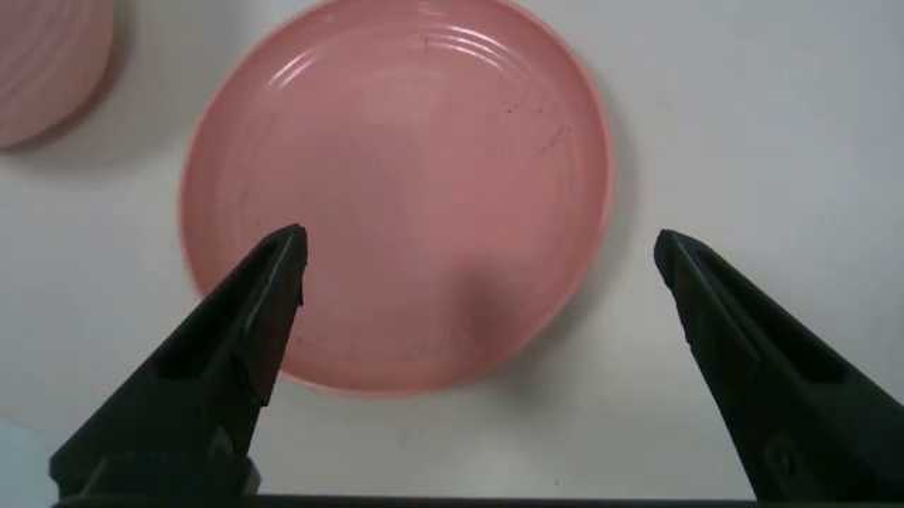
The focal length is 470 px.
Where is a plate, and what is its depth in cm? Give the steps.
Location: (399, 191)
Edge pixels: (180, 197), (610, 197)
Apparent size = 610 - 180 = 430 px
Physical size ~ 18.7 cm
Depth = focal length * physical size / apparent size = 470 * 18.7 / 430 = 20.4 cm
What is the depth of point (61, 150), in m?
0.251
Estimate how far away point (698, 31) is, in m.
0.230
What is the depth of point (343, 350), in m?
0.196
